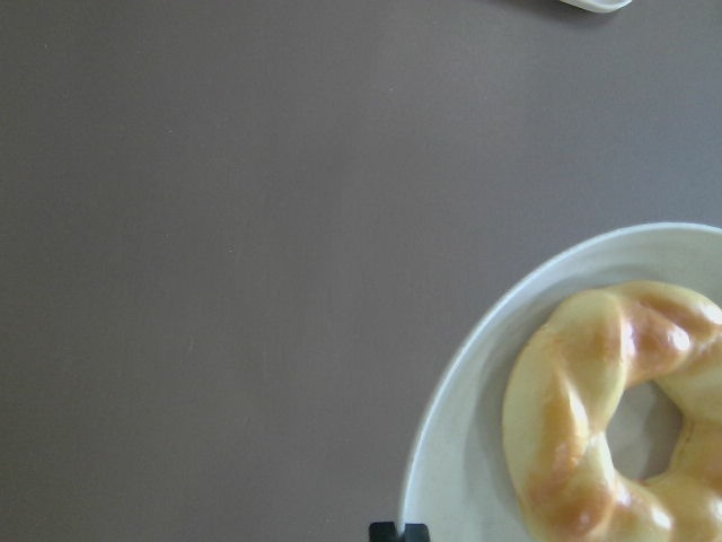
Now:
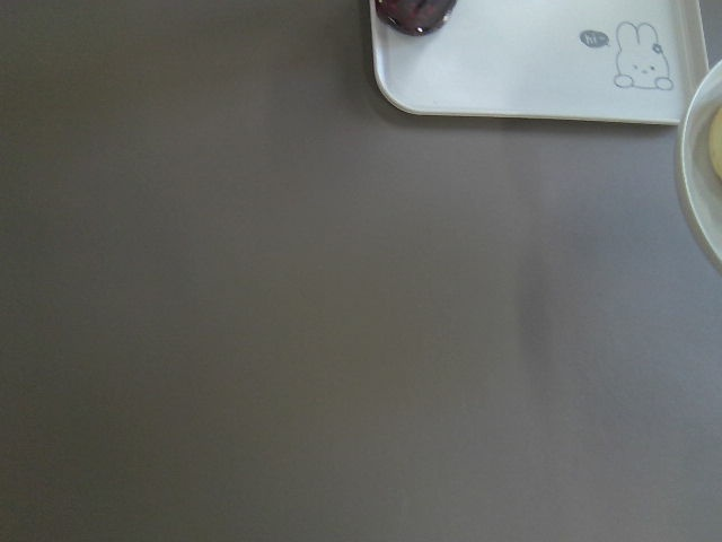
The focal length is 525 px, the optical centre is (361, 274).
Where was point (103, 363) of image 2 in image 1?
out of view
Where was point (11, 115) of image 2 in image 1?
out of view
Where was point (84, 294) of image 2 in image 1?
out of view
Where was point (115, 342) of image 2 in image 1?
out of view
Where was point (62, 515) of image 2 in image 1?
out of view
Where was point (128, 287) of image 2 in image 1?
out of view
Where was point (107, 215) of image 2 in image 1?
out of view
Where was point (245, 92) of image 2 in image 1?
out of view
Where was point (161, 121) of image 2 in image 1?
out of view
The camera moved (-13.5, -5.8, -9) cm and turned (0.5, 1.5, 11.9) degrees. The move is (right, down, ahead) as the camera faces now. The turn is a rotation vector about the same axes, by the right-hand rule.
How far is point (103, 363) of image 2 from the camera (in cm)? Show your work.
Match in image 1: out of view, so can't triangulate
Depth ≈ 33.9 cm
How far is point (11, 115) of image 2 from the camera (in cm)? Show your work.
Match in image 1: out of view, so can't triangulate
Depth ≈ 34.8 cm
